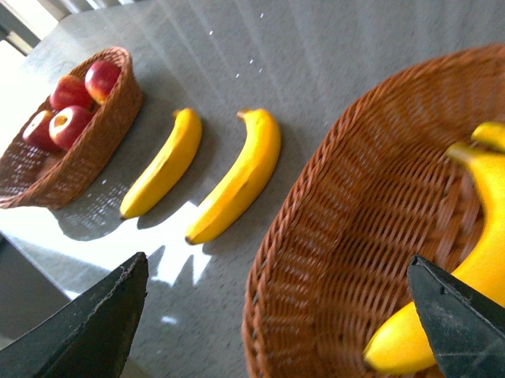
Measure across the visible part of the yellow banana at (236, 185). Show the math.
Real size ≈ 15.3 cm
Edges: (213, 239), (268, 112)
Size in pixels = √((268 − 213)² + (239 − 112)²) = 138 px
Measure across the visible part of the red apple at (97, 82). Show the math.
Real size ≈ 6.3 cm
Edges: (91, 95), (109, 61)
Size in pixels = √((109 − 91)² + (95 − 61)²) = 38 px
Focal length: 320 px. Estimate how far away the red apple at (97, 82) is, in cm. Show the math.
Depth = focal length × real size / size in pixels = 320 × 6.3 / 38 = 53.1 cm
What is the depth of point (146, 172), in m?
0.380
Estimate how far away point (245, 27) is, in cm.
54.7
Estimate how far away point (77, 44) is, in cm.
82.1
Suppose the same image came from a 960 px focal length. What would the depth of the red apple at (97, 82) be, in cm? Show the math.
Depth = focal length × real size / size in pixels = 960 × 6.3 / 38 = 159.2 cm
